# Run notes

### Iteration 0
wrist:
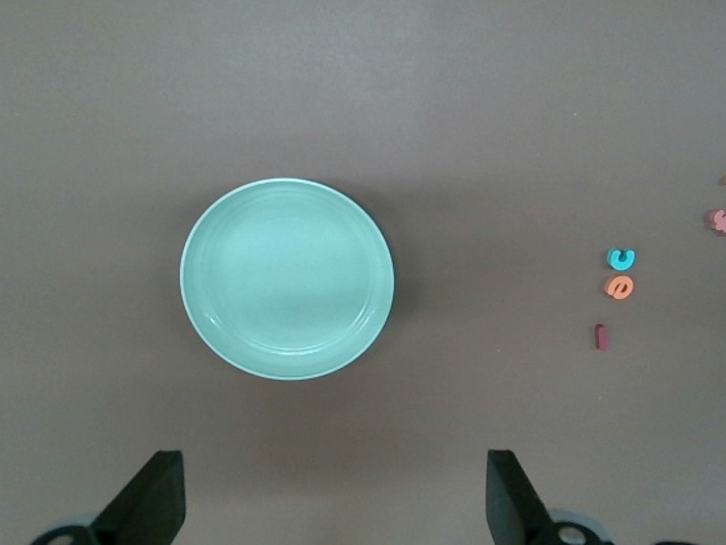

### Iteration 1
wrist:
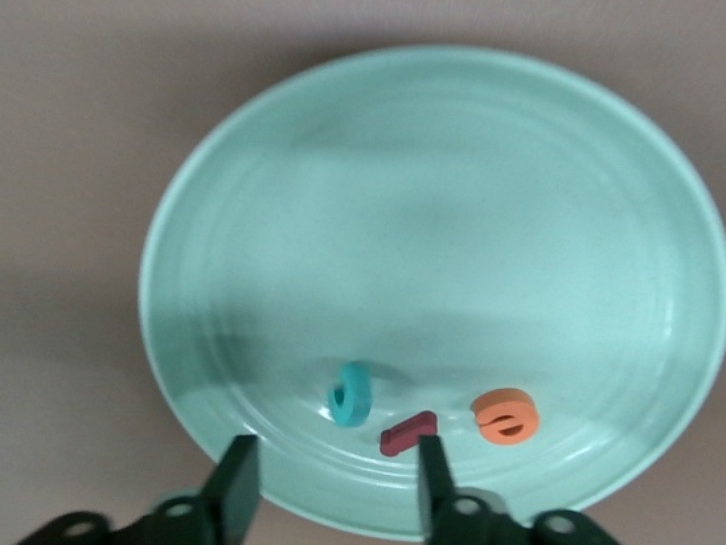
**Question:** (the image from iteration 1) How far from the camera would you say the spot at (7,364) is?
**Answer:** Roughly 9.0 inches from the viewpoint.

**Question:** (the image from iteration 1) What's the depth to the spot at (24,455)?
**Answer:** It's about 10.1 inches away.

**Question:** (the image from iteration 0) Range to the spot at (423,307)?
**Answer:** 20.4 inches or so.

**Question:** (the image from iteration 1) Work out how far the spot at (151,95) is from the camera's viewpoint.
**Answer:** About 6.7 inches.

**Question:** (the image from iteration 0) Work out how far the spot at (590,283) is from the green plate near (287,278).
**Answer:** 12.1 inches or so.

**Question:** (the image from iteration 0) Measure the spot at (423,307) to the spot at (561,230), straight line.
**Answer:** Approximately 6.1 inches.

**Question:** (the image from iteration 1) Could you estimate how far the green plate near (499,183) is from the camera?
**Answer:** It's 6.6 inches away.

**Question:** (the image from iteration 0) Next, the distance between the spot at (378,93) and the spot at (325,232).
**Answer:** It's about 5.3 inches.

